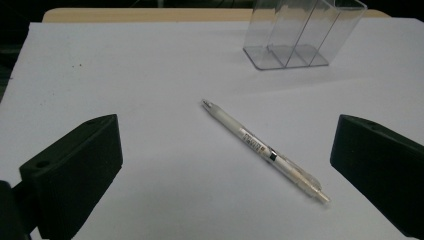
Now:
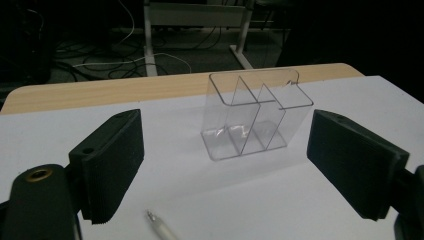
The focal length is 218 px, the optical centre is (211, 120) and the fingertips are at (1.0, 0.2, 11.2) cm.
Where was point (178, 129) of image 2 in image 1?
[219, 46]
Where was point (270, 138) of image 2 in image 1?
[312, 57]
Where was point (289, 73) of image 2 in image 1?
out of view
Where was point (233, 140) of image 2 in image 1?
[276, 57]
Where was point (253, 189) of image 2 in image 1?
[299, 96]
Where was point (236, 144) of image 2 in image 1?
[280, 60]
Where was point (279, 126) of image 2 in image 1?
[320, 49]
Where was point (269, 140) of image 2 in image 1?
[311, 59]
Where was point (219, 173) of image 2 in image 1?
[265, 81]
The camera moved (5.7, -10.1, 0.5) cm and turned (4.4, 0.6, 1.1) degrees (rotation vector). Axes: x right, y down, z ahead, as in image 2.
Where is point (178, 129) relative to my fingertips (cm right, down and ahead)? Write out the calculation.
Match in image 1: (219, 46)
Lens distortion: small
Without the rotation = (219, 46) rotated by (-4.4, -0.6, -1.1) degrees = (215, 64)
Shift in y = 64 − 129 = -65 px
Pixels from centre = 64 − 120 = -56 px
Depth = (focal length × move down − pixels from centre × move ahead) ÷ shift = (218 × (-10.1) − (-56) × 0.5) ÷ (-65) = (-2201.8 − (-28)) ÷ (-65) = -2173.8 ÷ (-65) = 33.4 cm
Right of the camera = (x − centre x) × depth ÷ focal length = (178 − 211) × 33.4 ÷ 218 = -5.1 cm
Down from the camera = (y − centre y) × depth ÷ focal length = (129 − 120) × 33.4 ÷ 218 = 1.4 cm
From the fingertips = (right, down, depth) − fingertips = (-5.1, 1.4, 33.4) − (1.0, 0.2, 11.2) = (-6.1, 1.2, 22.2) cm
If I closed now, would that point be between the fingertips? no
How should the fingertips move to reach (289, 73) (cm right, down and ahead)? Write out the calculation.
Match in image 1: out of view, so can't triangulate
Depth ≈ 29.7 cm
Right of the camera = (x − centre x) × depth ÷ focal length = (289 − 211) × 29.7 ÷ 218 = 10.6 cm
Down from the camera = (y − centre y) × depth ÷ focal length = (73 − 120) × 29.7 ÷ 218 = -6.4 cm
From the fingertips = (right, down, depth) − fingertips = (10.6, -6.4, 29.7) − (1.0, 0.2, 11.2) = (9.6, -6.6, 18.5) cm
If I closed now, would that point be between the fingertips? no
